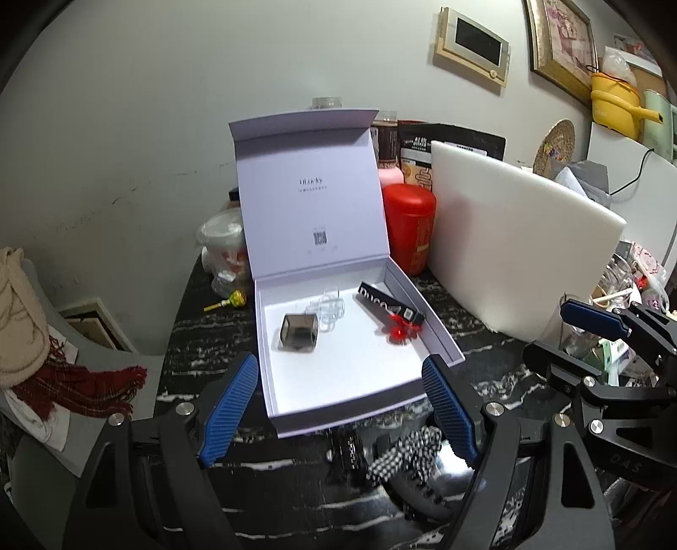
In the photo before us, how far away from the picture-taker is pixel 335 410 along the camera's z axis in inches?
9.63

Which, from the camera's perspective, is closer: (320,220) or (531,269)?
(531,269)

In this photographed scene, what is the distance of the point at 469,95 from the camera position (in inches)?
18.27

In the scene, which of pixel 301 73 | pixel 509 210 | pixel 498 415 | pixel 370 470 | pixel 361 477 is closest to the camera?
pixel 498 415

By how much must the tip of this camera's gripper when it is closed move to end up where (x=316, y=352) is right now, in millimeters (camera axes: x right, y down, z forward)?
(-28, 55, 216)

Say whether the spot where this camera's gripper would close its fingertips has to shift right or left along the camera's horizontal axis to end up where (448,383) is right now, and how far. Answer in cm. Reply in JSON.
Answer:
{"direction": "right", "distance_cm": 4.3}

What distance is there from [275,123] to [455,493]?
524 mm

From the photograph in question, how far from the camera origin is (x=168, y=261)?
0.579m

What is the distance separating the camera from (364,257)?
41.7 cm

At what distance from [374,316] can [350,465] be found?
23.1 centimetres

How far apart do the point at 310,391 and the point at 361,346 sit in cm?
9.7

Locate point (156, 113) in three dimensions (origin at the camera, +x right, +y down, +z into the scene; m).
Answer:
(-0.388, -0.371, 0.362)

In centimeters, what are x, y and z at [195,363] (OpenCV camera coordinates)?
(-20.8, 11.4, 32.9)

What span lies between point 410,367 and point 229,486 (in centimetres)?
26.9

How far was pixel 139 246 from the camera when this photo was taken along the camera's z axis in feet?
1.746

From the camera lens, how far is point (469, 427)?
0.215 ft

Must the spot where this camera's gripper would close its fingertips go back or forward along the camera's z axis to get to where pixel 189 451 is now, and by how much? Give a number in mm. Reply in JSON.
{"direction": "back", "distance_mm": 78}

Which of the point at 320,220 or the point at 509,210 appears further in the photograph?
the point at 320,220

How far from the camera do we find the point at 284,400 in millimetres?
291

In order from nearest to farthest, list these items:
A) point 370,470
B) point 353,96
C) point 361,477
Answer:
point 370,470 < point 361,477 < point 353,96

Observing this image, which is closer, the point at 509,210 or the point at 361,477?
the point at 361,477

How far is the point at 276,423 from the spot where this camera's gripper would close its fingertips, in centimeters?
15.9

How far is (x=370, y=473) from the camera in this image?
18.3 cm

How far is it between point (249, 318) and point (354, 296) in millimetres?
176

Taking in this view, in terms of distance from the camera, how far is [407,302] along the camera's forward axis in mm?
385

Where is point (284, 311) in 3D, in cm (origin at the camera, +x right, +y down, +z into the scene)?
(-8.5, 4.0, 40.8)

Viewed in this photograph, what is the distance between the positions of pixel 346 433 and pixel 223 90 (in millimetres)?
620
